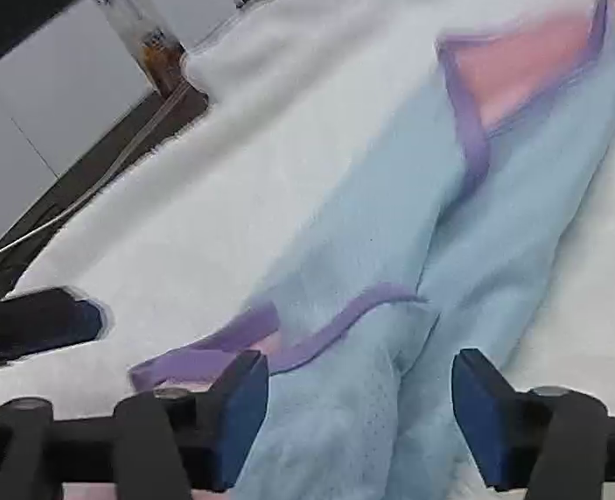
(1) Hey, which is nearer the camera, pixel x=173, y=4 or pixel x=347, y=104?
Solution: Pixel x=347, y=104 is closer to the camera.
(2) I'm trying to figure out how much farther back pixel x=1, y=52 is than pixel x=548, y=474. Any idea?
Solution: That's about 1.885 meters.
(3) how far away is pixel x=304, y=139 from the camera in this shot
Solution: Somewhere near 0.454 meters.
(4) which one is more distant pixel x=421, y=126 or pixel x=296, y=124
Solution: The more distant is pixel x=296, y=124.
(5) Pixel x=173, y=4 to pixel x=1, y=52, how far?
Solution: Close to 0.779 meters.
